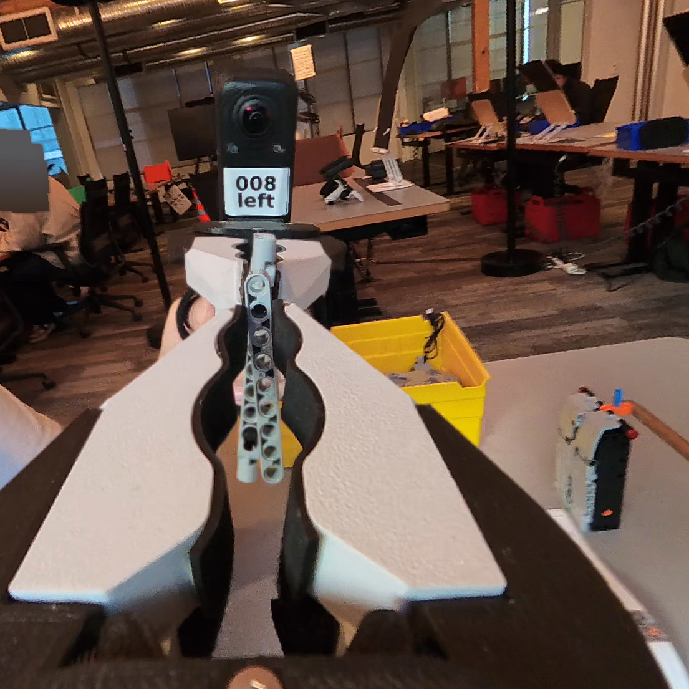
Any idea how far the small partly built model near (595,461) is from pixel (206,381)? Somewhere around 45.2 centimetres.
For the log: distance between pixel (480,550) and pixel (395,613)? roughly 1.6 centimetres
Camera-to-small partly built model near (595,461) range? 47.2 centimetres or so.
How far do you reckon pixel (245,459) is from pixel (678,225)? Roughly 352.3 centimetres.
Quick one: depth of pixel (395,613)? The depth is 6.3 centimetres.
